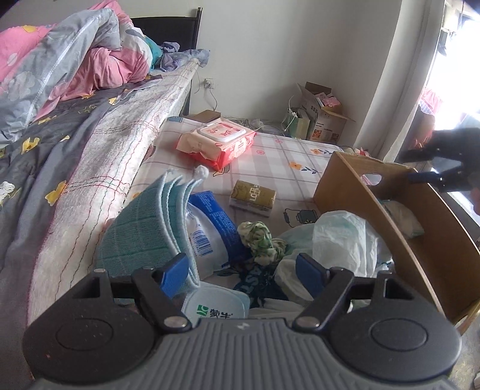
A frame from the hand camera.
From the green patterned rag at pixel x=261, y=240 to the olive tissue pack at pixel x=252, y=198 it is 13 cm.
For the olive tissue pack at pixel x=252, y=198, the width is 5 cm.
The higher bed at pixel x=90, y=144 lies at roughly 41 cm from the camera.
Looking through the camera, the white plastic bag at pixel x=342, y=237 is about 24 cm away.
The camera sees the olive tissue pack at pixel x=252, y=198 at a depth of 38 cm.
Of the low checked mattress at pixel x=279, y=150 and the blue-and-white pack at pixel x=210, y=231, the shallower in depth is the blue-and-white pack.
